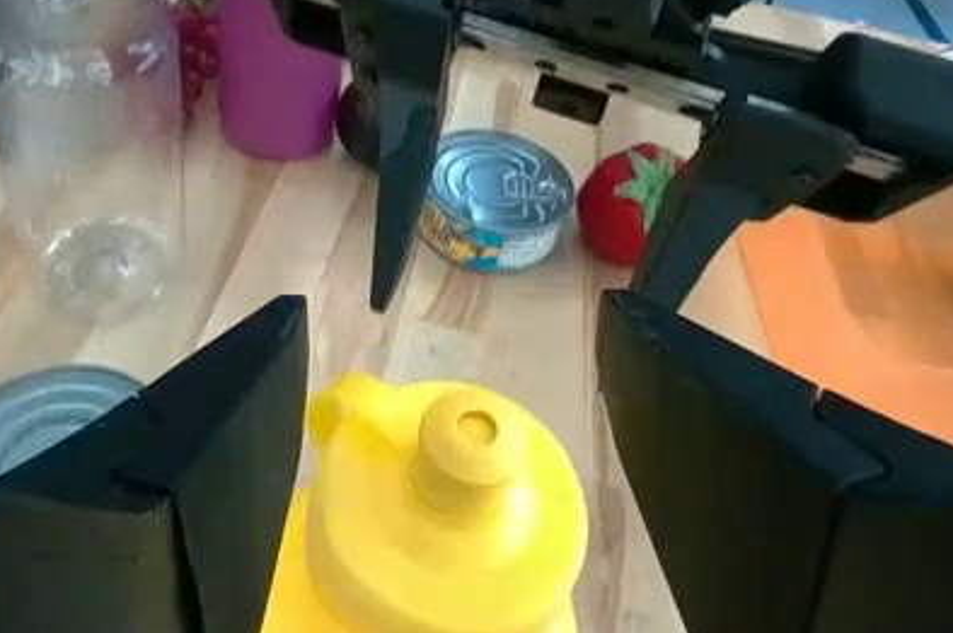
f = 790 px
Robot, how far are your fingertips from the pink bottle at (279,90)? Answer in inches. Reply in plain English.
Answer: The gap from the gripper tips to the pink bottle at (279,90) is around 13.5 in.
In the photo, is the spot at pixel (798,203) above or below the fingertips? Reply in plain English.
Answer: The spot at pixel (798,203) appears above the fingertips in the photo.
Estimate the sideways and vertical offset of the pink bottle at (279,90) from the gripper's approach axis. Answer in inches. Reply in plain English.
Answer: The sideways and vertical offset from the gripper's axis to the pink bottle at (279,90) is 2.9 in left and 1.6 in down.
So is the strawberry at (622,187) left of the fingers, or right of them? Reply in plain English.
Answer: The lateral correction needed for the strawberry at (622,187) is to the right.
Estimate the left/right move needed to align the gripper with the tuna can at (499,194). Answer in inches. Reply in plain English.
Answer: Lining my fingers up with the tuna can at (499,194) takes a sideways move of 1.8 in right.
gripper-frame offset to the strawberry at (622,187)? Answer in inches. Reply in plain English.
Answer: The hand-frame displacement from the fingertips to the strawberry at (622,187) is 4.2 in right, 3.1 in down and 11.2 in forward.
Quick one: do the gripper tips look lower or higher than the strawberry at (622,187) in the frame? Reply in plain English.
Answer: The gripper tips are lower in the frame.
